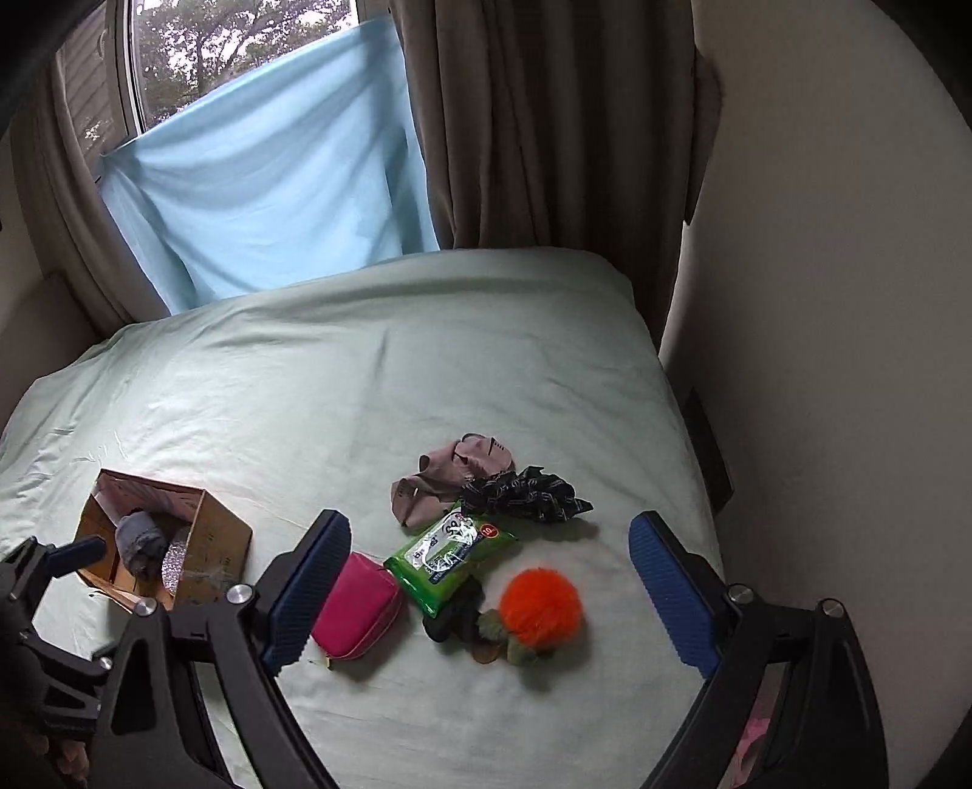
[request] Suppose a hand passes sideways just in front of the lens, blocking the orange pom-pom earlier than the pink pouch. From which side, left or right, did it enter?
[reply] right
[request] To separate the orange pom-pom from the pink pouch by inserting the gripper between them, on which side of the orange pom-pom does it enter in the image, right or left?
[reply] left
